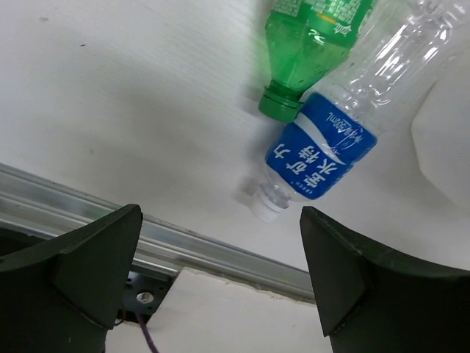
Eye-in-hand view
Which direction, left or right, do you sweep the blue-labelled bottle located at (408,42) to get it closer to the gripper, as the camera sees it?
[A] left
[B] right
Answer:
A
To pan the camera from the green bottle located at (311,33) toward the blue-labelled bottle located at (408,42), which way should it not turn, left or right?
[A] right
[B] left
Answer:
B
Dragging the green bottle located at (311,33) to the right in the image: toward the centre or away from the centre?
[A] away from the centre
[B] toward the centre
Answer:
A
